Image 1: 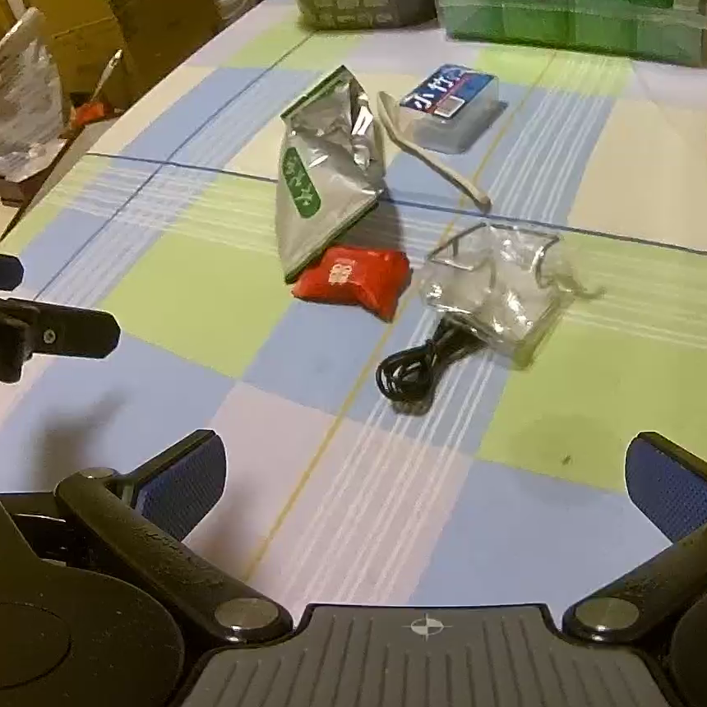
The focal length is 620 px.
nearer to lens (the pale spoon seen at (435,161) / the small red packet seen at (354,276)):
The small red packet.
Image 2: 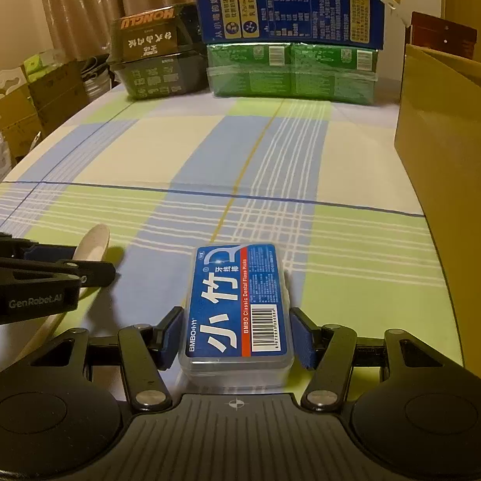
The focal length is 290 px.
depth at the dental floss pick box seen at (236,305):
131mm.
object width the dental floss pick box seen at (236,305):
46mm.
